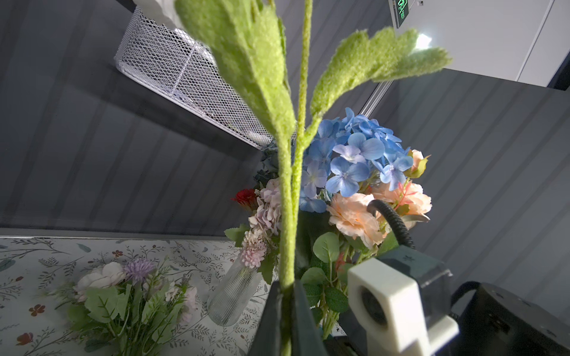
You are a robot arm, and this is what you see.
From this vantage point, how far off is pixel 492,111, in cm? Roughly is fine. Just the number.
64

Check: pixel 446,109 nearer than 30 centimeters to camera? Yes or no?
no

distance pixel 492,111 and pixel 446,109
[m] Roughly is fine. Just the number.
0.12

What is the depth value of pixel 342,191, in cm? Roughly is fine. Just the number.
22

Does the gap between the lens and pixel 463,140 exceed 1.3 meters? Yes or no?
no

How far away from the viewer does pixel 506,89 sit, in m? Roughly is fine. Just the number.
0.63

